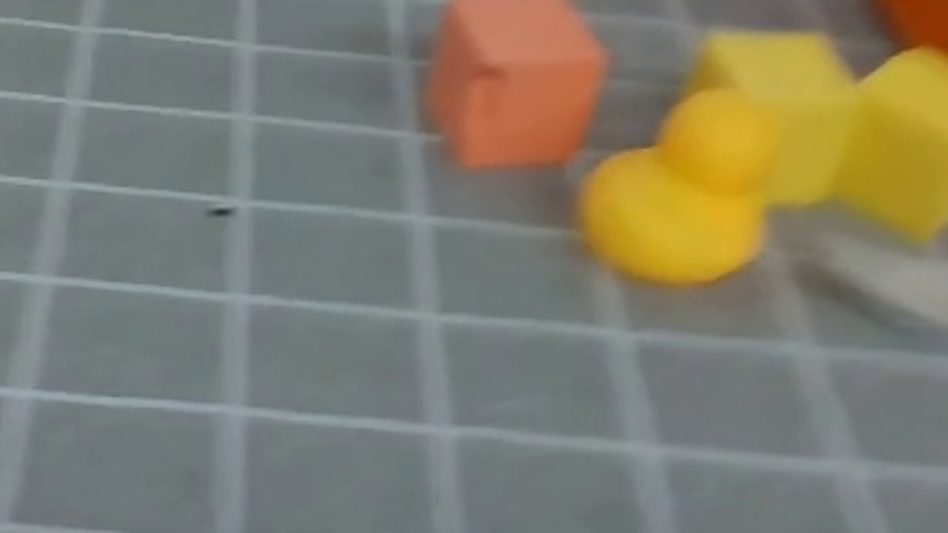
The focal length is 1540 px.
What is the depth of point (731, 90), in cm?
42.7
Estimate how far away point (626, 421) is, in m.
0.378
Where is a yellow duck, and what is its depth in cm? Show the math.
Position in the image: (672, 211)
Opposite edges: (609, 263), (778, 134)
Apparent size = sqrt((778 - 609)**2 + (263 - 134)**2) = 213 px
Actual size ~ 5.5 cm
Depth = focal length * actual size / apparent size = 1540 * 5.5 / 213 = 39.8 cm
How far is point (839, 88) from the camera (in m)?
0.430
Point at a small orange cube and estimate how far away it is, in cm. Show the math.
Position in the image: (518, 67)
Opposite edges: (431, 78), (603, 78)
Apparent size = 603 - 431 = 172 px
Actual size ~ 5.1 cm
Depth = focal length * actual size / apparent size = 1540 * 5.1 / 172 = 45.7 cm
